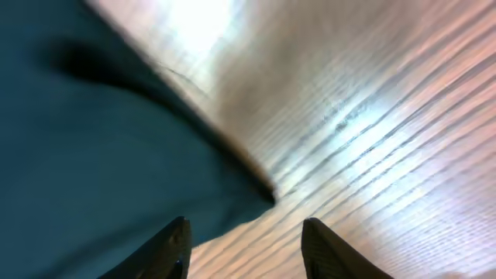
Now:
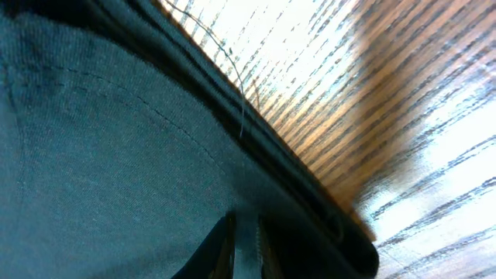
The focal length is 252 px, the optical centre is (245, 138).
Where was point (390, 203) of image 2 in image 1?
[287, 173]
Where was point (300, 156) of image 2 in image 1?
[241, 152]
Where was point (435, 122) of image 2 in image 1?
[303, 134]
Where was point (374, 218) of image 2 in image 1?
[280, 182]
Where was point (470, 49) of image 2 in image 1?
[313, 105]
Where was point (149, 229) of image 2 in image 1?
[137, 207]
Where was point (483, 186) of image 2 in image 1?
[323, 162]
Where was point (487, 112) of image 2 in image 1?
[321, 130]
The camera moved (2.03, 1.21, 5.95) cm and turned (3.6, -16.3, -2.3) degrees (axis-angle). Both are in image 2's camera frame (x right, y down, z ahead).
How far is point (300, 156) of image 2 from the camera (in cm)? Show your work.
Match in image 1: (241, 152)
Lens distortion: small
Corrected for the turn = (241, 152) rotated by (-3.6, 16.3, 2.3) degrees = (314, 170)
Disparity in x = 314 - 300 = 14 px
Pixels from centre = 314 - 245 = 69 px
Depth = (focal length * move right - pixels from centre * move ahead) / disparity = (252 * 2.03 - 69 * 5.95) / 14 = (511.56 - 410.55) / 14 = 101.01 / 14 = 7.2 cm
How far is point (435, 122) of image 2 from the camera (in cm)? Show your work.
Match in image 1: (303, 134)
Lens distortion: small
Corrected for the turn = (303, 134) rotated by (-3.6, 16.3, 2.3) degrees = (386, 155)
Disparity in x = 386 - 435 = -49 px
Pixels from centre = 386 - 245 = 141 px
Depth = (focal length * move right - pixels from centre * move ahead) / disparity = (252 * 2.03 - 141 * 5.95) / (-49) = (511.56 - 838.95) / (-49) = -327.39 / (-49) = 6.7 cm
